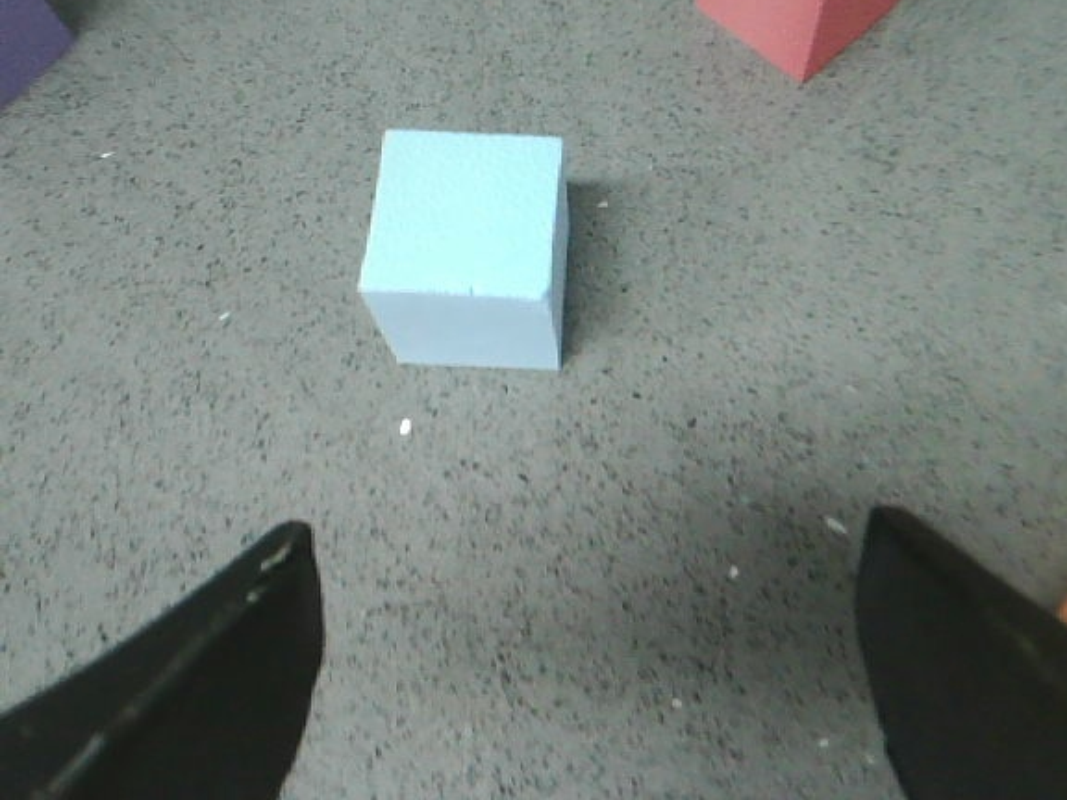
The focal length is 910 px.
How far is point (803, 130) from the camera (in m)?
0.37
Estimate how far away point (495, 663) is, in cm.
29.3
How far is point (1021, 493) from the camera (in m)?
0.31
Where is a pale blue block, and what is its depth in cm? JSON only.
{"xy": [464, 249], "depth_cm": 28.5}
